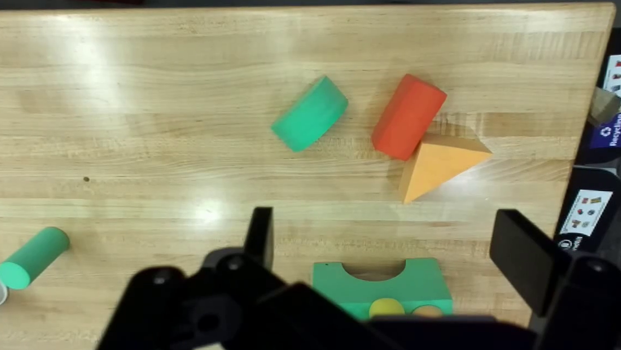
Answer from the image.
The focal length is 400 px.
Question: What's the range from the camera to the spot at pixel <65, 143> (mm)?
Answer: I'd say 460mm.

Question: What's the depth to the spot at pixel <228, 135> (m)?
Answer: 0.45m or so.

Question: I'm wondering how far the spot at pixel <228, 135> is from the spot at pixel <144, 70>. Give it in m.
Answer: Close to 0.11m.

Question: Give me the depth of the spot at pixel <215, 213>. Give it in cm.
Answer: The camera is 49cm from the spot at pixel <215, 213>.

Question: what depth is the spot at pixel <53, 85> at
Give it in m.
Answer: Depth: 0.43m.

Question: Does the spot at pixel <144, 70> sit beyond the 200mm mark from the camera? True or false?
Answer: true

